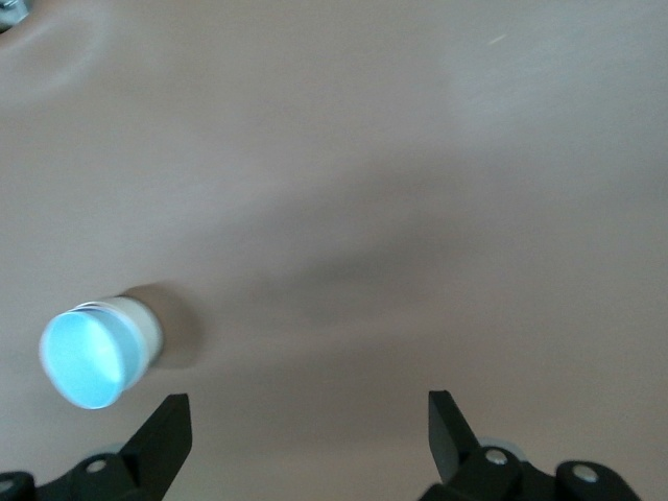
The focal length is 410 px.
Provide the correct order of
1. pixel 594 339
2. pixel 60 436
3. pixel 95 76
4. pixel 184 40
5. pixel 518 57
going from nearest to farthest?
pixel 518 57
pixel 594 339
pixel 184 40
pixel 95 76
pixel 60 436

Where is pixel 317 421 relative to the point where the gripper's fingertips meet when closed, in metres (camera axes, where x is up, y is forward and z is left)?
(-0.145, 0.324, 0.012)

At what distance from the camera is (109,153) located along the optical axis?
47.1 centimetres

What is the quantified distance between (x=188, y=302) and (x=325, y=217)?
21.3cm

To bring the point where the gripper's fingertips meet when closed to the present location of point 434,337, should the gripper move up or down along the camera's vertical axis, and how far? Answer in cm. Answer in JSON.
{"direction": "down", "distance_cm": 2.9}

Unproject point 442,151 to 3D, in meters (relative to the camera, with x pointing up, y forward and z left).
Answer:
(0.091, 0.366, -0.096)

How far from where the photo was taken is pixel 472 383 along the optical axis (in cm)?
41.8

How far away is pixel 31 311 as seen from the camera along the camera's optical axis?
581 mm

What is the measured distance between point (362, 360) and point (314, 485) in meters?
0.203

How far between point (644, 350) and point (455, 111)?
0.275 m

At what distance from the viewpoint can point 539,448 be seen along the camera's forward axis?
415mm

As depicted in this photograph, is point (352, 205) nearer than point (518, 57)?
No

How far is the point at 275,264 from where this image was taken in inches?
17.64

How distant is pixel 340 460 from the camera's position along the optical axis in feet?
1.623

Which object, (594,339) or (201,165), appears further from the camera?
(201,165)

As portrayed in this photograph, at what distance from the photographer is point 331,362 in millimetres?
461

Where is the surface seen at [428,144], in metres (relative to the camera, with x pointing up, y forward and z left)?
(0.098, 0.368, -0.084)

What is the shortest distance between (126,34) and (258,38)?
0.153m

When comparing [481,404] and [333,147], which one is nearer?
[333,147]

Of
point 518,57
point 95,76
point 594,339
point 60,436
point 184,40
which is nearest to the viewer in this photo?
point 518,57

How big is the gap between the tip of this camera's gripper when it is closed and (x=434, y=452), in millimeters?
52

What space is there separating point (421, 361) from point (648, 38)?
33.7cm

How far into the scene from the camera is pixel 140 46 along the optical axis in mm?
424

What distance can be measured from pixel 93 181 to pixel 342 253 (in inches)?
12.64

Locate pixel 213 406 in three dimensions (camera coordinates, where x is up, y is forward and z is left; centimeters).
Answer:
(-20.5, 53.3, 16.3)

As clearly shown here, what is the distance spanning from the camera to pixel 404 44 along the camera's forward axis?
0.352 m

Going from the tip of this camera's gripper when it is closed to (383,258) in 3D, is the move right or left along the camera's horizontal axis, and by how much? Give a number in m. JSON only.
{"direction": "right", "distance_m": 0.058}
